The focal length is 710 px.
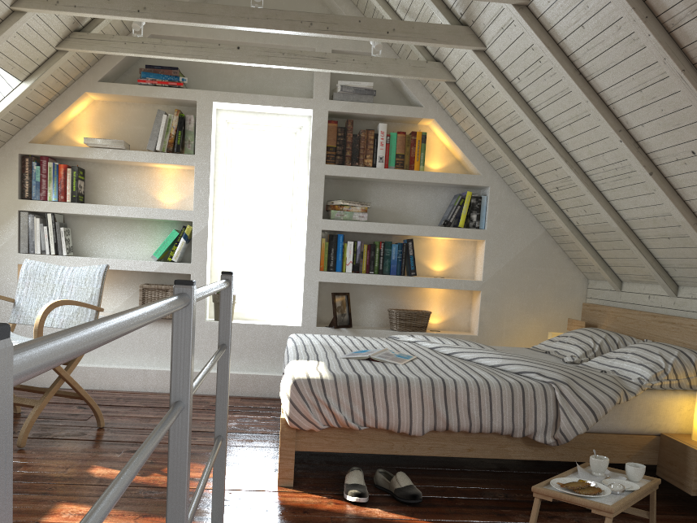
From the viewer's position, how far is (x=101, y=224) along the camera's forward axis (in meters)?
4.58

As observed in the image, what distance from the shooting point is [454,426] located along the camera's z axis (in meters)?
2.66

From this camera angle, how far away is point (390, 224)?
4522mm

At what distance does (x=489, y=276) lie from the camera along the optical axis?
4572mm

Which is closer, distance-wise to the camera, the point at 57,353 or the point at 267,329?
the point at 57,353

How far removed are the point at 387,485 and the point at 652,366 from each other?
1205 millimetres

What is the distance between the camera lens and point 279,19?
3334 millimetres

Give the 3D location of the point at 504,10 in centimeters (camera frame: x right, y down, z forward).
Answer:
(63, -100, 303)

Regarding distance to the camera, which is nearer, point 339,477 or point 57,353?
point 57,353

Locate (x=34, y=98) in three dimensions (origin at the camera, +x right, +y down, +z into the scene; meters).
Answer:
(-1.77, -0.90, 4.14)

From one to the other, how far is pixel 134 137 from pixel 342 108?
51.9 inches

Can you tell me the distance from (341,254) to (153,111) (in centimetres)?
147

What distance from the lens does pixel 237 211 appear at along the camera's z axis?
4.80 meters

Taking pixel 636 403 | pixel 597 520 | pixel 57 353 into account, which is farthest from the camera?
pixel 636 403

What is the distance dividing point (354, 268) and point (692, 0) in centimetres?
272

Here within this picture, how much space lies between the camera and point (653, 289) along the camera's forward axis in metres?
3.78

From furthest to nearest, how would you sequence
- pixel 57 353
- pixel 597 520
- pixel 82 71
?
pixel 82 71 → pixel 597 520 → pixel 57 353

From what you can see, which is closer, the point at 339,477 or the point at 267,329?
the point at 339,477

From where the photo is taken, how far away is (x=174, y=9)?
3297 mm

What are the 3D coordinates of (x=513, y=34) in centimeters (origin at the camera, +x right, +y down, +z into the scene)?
(69, -93, 311)

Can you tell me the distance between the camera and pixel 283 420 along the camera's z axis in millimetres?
2652

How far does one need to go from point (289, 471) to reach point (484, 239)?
94.1 inches

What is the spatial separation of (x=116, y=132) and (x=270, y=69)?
41.1 inches
